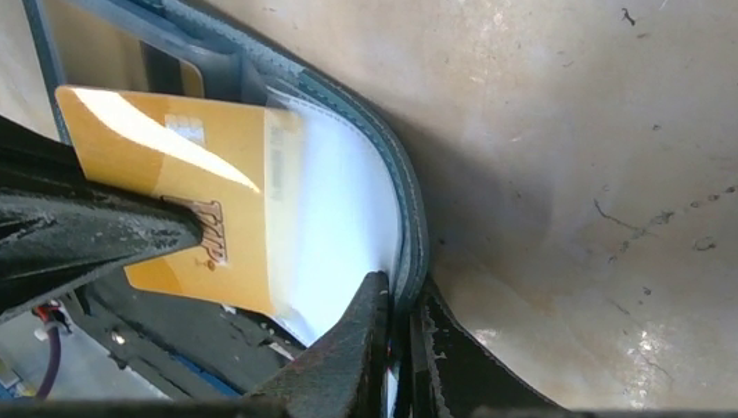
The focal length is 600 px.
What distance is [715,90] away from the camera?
3.20 inches

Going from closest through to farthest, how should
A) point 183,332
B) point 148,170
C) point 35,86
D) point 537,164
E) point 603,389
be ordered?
point 537,164 < point 603,389 < point 148,170 < point 35,86 < point 183,332

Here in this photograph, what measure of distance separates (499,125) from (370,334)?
0.146 feet

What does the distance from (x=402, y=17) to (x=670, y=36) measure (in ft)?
0.159

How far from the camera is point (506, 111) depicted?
0.107 metres

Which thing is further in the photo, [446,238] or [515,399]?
[446,238]

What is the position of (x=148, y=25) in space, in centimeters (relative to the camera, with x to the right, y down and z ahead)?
(-5.2, -4.4, 14.6)

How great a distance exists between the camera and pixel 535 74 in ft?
0.325

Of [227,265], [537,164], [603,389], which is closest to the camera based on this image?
[537,164]

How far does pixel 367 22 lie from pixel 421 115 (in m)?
0.021

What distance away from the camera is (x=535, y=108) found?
0.336 ft

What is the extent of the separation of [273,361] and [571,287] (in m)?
0.147

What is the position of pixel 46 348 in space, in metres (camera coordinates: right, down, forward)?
(-0.268, 0.116, 0.523)

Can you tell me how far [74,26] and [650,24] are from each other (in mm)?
143

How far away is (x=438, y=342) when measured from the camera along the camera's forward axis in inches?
3.85

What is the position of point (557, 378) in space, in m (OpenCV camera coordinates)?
(0.044, 0.039, 0.137)

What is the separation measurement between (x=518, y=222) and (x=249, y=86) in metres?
0.070

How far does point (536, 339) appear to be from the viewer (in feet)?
0.440

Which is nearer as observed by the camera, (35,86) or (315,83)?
(315,83)

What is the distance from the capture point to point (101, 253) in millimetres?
170

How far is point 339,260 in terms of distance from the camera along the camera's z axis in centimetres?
15.3

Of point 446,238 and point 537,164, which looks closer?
point 537,164

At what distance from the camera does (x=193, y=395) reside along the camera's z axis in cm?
30.7
